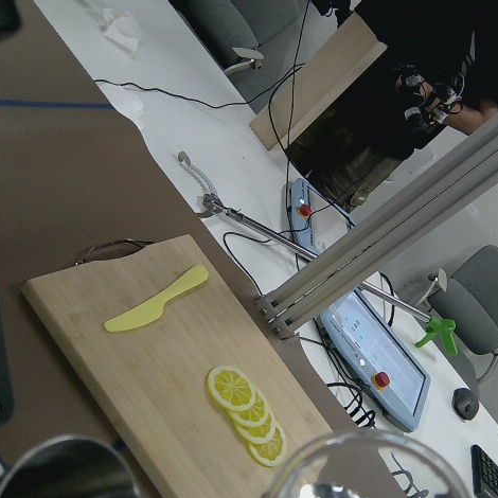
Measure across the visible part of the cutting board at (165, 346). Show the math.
Physical size ≈ 29.2 cm
Edges: (104, 260), (265, 489)
Apparent size = √((265 - 104)² + (489 - 260)²) = 280 px
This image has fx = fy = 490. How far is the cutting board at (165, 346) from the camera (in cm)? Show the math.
Distance = focal length · physical size / apparent size = 490 · 29.2 / 280 = 51.1 cm
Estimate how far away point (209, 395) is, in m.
0.518
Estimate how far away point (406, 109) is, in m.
1.512
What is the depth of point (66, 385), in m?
0.431
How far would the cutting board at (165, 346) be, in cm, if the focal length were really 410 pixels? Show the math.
Distance = focal length · physical size / apparent size = 410 · 29.2 / 280 = 42.8 cm
